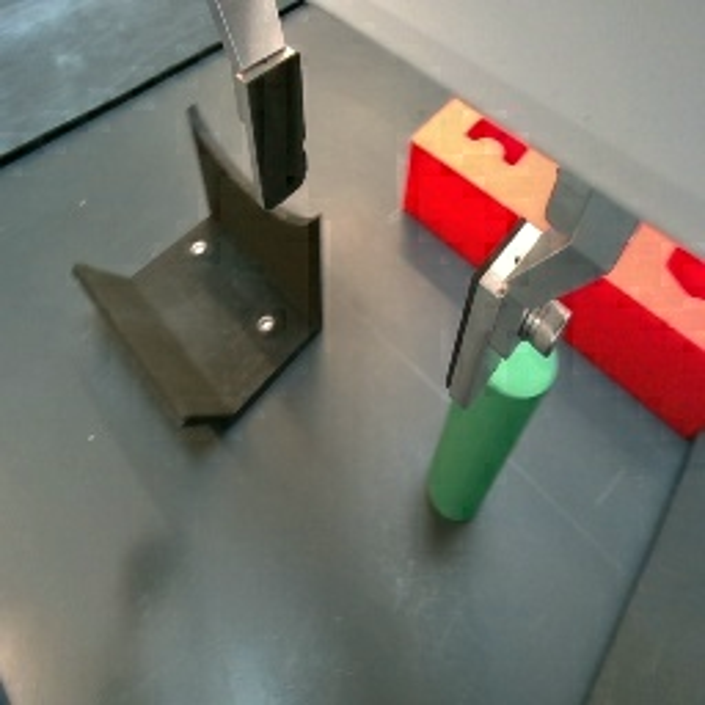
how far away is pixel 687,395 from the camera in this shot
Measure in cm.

25.0 centimetres

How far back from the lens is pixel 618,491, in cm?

24.8 centimetres

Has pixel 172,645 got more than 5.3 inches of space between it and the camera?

yes

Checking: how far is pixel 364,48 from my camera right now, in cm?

46.6 centimetres

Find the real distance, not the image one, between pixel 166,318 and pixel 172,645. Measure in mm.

152 millimetres

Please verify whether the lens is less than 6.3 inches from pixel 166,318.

no

